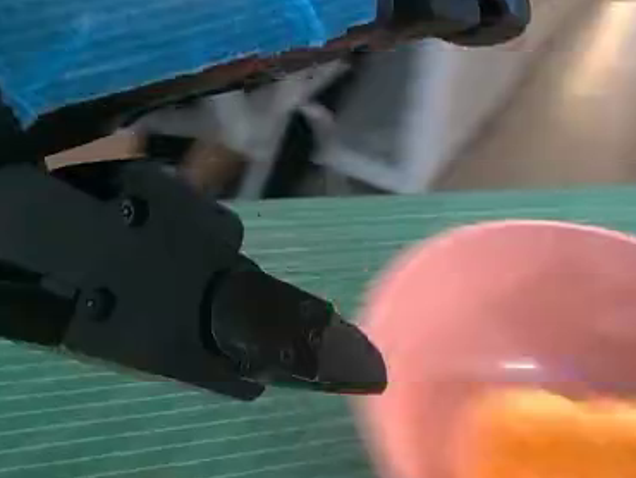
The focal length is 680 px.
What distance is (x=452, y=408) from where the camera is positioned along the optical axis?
0.288m

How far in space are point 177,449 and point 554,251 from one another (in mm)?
194

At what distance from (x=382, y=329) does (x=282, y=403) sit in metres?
0.104

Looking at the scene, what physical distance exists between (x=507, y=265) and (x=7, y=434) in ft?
0.770

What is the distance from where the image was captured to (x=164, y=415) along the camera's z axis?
0.326 metres

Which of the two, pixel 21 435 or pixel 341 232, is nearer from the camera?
pixel 21 435

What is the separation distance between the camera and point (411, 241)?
453 mm

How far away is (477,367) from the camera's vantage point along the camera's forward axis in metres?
0.304

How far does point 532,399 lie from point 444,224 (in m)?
0.239

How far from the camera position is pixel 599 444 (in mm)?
230

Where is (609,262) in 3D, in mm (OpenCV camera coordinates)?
(135, 11, 299)

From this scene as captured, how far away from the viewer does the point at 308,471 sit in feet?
1.010

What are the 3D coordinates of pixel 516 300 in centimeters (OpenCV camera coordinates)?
(9.4, 2.9, 31.1)

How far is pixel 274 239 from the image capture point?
441mm

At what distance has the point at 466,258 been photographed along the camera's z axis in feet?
0.976

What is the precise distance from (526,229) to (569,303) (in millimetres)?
42

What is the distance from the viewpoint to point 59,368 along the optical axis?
0.345 meters

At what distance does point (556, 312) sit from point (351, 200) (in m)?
0.207

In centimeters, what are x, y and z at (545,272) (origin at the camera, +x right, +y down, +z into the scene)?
(10.7, 1.6, 30.9)
